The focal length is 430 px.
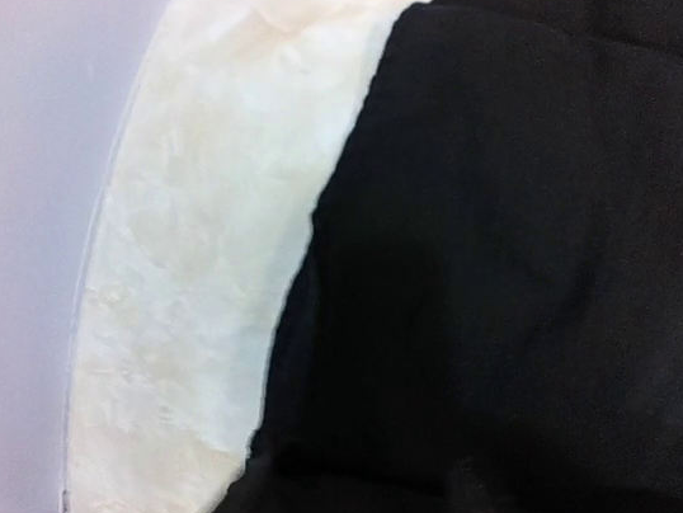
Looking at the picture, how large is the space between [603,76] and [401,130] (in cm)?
7.9

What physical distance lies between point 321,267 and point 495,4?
12.4cm

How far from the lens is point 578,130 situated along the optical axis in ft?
0.425

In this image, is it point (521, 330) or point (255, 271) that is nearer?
point (521, 330)

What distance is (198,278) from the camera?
182 mm

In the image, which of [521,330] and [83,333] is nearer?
[521,330]

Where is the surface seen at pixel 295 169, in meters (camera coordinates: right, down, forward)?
(-0.019, -0.035, 0.170)

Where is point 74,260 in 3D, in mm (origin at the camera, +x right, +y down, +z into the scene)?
(-160, 2, 225)

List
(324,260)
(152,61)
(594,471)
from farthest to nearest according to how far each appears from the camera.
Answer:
(152,61) > (324,260) > (594,471)

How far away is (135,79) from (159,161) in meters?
0.055

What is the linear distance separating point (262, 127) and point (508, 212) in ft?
0.343

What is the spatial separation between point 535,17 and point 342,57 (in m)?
0.079

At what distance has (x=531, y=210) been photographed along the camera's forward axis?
136 millimetres

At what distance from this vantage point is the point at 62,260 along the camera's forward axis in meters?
0.220

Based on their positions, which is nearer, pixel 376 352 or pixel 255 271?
pixel 376 352

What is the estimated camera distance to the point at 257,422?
17.3 cm

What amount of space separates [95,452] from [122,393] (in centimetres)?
5.1

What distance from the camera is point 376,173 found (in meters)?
0.157

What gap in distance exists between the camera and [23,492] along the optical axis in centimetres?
22.5

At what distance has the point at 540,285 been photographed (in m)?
0.134

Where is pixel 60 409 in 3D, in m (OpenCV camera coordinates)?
(-0.199, 0.107, 0.249)

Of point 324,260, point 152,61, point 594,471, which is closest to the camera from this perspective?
point 594,471

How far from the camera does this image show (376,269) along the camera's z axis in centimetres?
15.6
